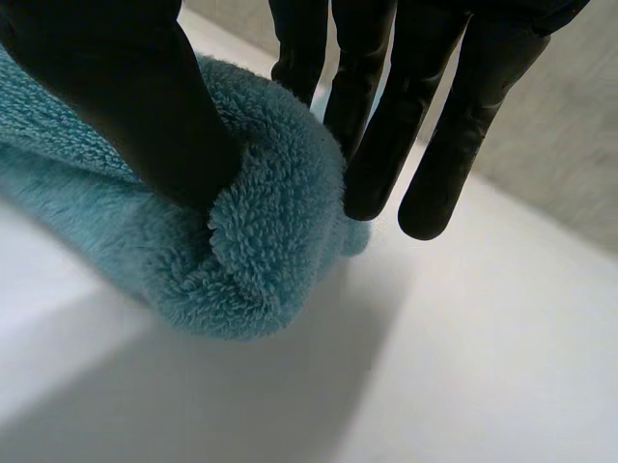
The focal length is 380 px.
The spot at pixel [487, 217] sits 47.9 centimetres from the camera.
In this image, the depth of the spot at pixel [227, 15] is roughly 70.6 centimetres.
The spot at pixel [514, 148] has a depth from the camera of 55.6 centimetres.
